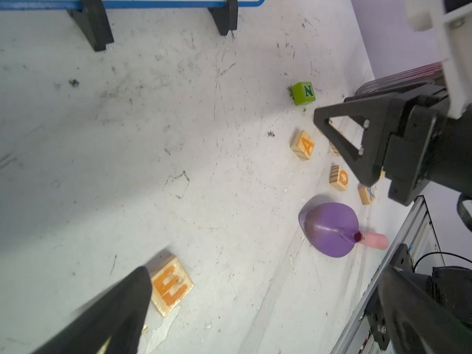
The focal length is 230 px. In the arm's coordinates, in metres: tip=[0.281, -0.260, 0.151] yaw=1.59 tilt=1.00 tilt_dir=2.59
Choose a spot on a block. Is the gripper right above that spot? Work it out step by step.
Block: pixel (173, 284)
Where the gripper would land: (169, 256)
Gap right in the image ~ 0.004 m
Gap up in the image ~ -0.019 m
Image right, in the arm's axes = (cos(yaw), sin(yaw)) = (cos(1.59), sin(1.59)) = (-0.019, 1.000)
Image up, in the arm's axes = (-sin(yaw), cos(yaw)) = (-1.000, -0.019)
Move = gap right * image right + gap up * image up = 0.004 * (-0.019, 1.000) + (-0.019) * (-1.000, -0.019) = (0.019, 0.004) m
New position = tip + move = (0.281, -0.260) + (0.019, 0.004) = (0.300, -0.256) m
Length of the move = sqrt(0.019**2 + 0.004**2) = 0.019 m
Lined up (within 0.02 m)? 0.019 < 0.02, so yes
